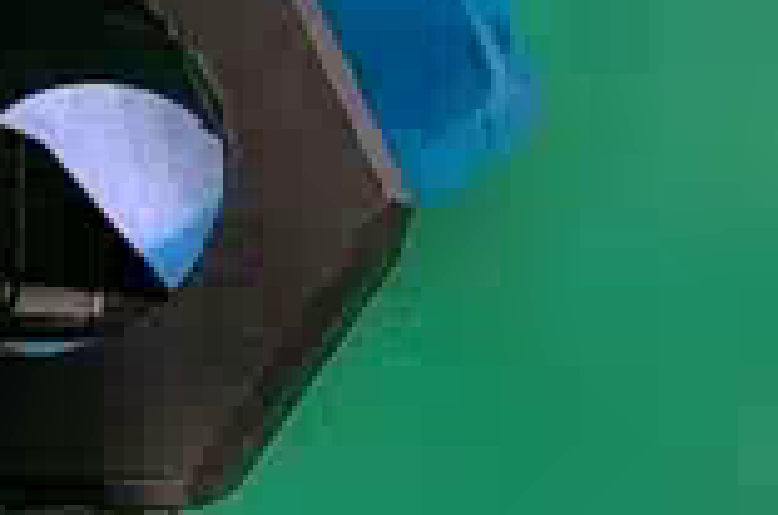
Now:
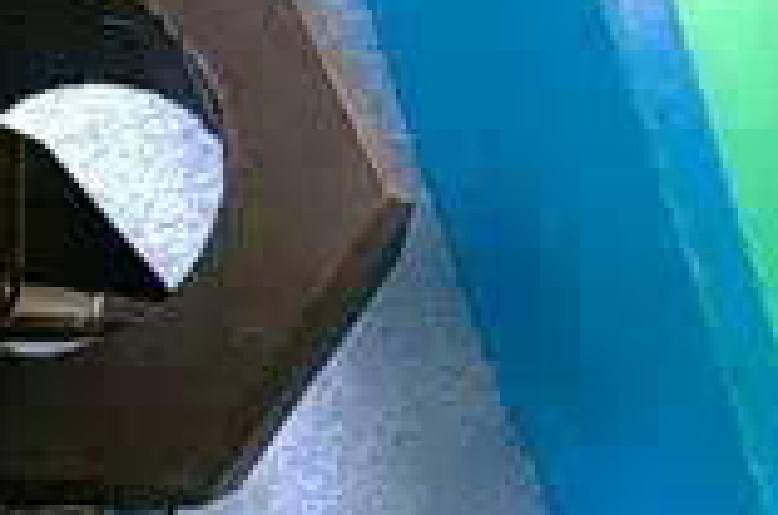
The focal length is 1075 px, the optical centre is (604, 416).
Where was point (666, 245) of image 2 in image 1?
out of view
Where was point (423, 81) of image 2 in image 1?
out of view
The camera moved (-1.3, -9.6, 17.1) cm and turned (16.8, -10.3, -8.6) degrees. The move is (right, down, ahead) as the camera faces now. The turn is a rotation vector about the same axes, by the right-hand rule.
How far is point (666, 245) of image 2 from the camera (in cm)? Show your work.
In image 1: out of view, so can't triangulate
Depth ≈ 24.2 cm
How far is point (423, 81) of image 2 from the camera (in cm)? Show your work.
In image 1: out of view, so can't triangulate
Depth ≈ 27.9 cm
